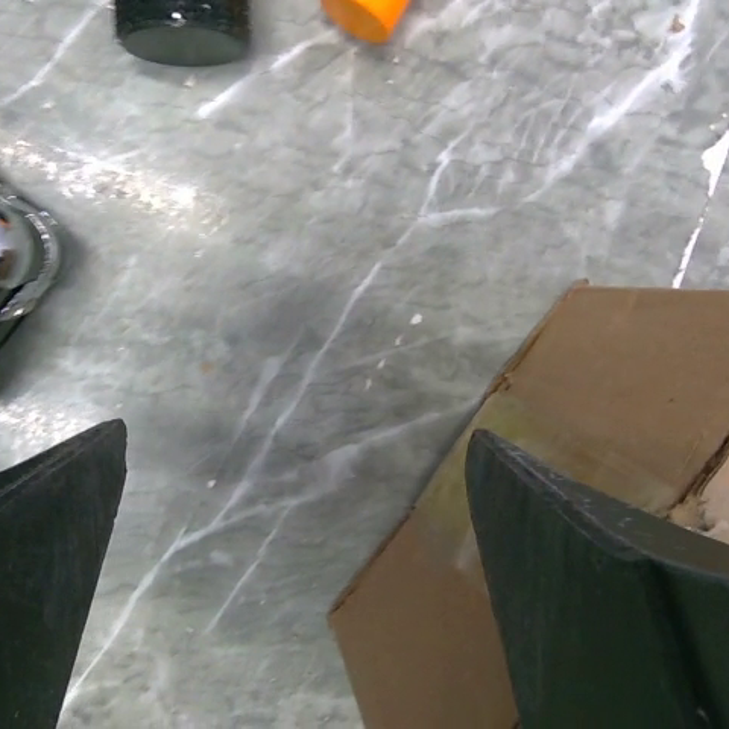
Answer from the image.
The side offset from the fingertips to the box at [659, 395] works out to 9.3 cm to the right.
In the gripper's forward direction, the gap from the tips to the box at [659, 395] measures 1.1 cm.
